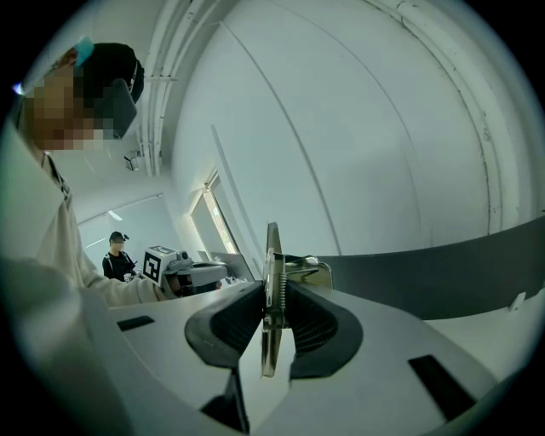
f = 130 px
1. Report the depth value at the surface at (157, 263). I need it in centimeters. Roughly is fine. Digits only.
20
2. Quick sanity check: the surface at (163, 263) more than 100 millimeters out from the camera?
yep
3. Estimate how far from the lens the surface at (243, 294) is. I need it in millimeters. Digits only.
78
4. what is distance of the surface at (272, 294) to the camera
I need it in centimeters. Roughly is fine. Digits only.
9
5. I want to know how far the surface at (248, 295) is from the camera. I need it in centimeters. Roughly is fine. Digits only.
8
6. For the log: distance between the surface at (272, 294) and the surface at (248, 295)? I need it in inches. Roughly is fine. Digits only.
1
